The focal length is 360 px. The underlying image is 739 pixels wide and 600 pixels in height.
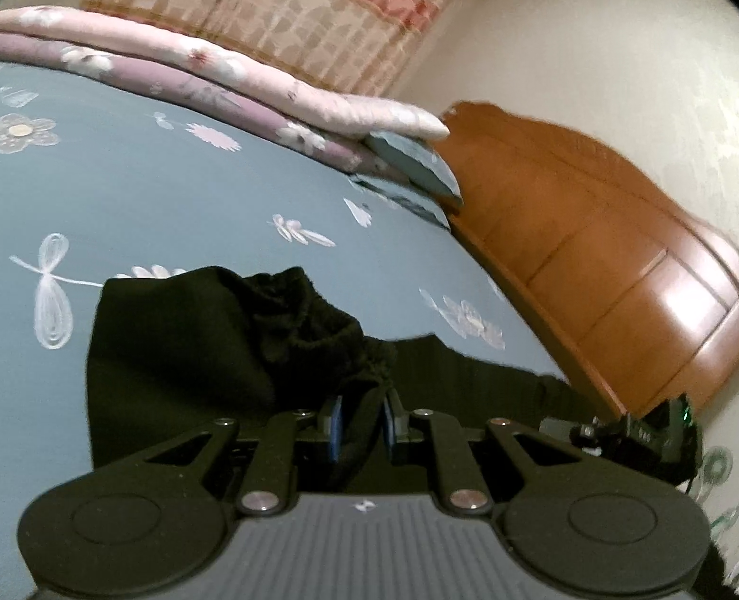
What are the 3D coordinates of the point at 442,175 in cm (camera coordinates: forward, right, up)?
(117.7, 25.4, 43.9)

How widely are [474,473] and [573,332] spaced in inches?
36.05

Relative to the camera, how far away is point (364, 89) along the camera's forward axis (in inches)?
83.93

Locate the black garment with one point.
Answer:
(202,344)

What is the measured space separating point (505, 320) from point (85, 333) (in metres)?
0.843

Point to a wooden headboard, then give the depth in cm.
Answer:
(605, 257), 82.1 cm

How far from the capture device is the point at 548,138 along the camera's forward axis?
1146mm

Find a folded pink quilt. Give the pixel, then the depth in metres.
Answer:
(253, 82), 0.845 metres

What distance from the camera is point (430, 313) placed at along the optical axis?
1.976ft

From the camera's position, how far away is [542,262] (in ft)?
3.160

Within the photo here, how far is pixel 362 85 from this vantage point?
2.116m

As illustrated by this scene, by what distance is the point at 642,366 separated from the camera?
65.5cm

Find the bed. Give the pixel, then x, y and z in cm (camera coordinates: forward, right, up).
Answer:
(178, 197), at (42.6, -26.3, 14.5)

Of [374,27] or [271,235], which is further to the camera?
[374,27]

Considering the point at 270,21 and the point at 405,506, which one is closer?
the point at 405,506

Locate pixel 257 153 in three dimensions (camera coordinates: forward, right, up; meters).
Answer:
(0.767, -0.266, 0.351)

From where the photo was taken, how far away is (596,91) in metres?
1.052

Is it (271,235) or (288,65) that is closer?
(271,235)

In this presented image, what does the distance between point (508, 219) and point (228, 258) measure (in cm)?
98.3

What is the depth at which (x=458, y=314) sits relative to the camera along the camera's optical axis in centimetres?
68.9

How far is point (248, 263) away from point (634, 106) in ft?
4.702

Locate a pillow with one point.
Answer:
(416, 163)
